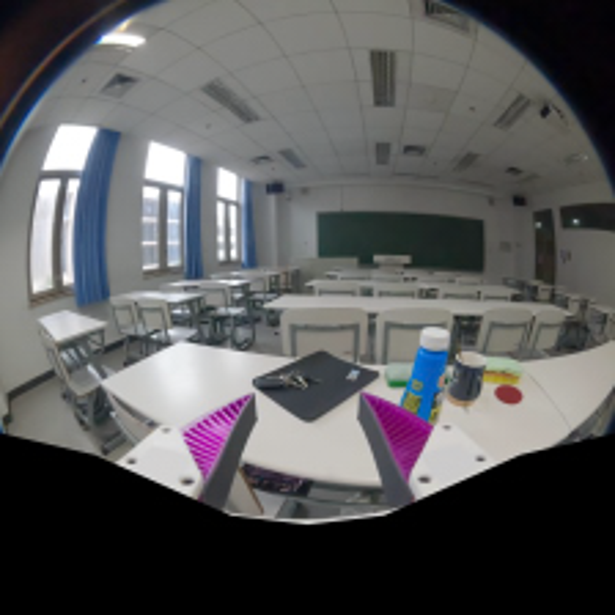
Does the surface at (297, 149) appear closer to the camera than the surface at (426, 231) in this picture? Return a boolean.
true

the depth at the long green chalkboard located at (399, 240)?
5.43 metres

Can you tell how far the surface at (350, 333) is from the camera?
1.18 metres

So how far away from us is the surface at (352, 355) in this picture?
1.23 metres

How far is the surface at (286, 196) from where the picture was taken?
5.88 metres

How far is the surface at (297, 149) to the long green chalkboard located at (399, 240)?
3.27 metres

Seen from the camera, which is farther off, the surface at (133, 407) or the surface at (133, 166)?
the surface at (133, 166)

